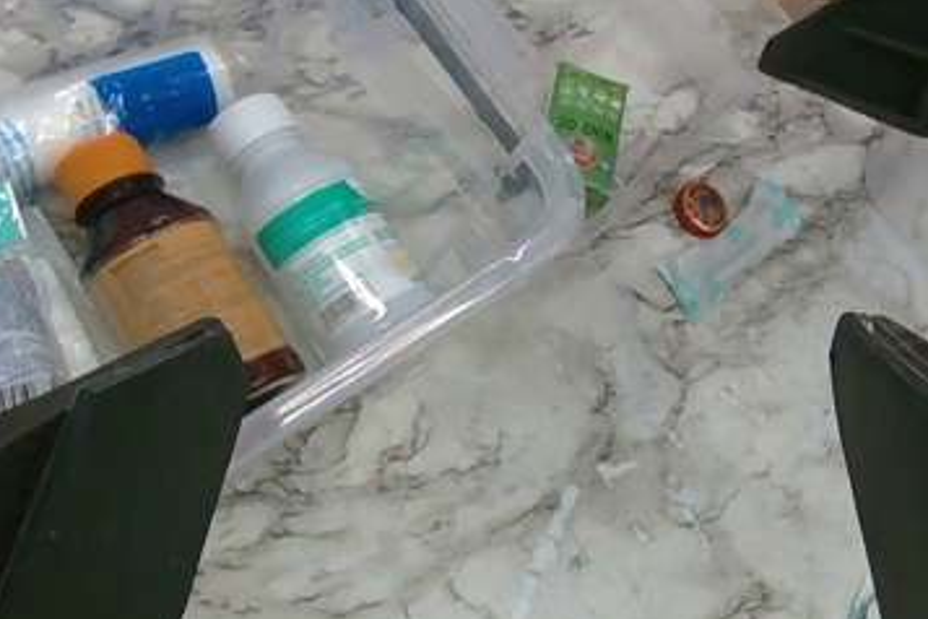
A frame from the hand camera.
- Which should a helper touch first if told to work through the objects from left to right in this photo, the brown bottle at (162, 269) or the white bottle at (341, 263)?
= the brown bottle
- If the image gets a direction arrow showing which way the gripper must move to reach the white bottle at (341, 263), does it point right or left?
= left
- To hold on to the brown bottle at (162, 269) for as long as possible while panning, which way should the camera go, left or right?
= left
